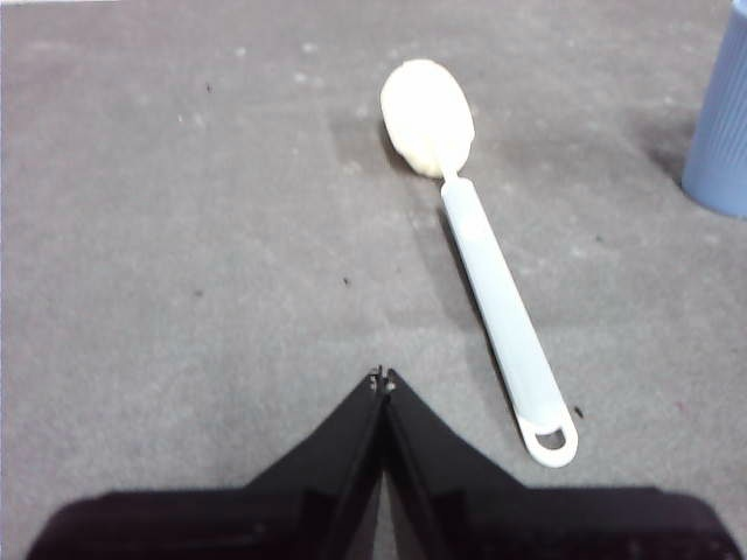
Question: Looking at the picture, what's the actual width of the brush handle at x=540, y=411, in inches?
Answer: 0.7in.

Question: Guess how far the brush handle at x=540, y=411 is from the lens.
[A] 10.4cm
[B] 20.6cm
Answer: B

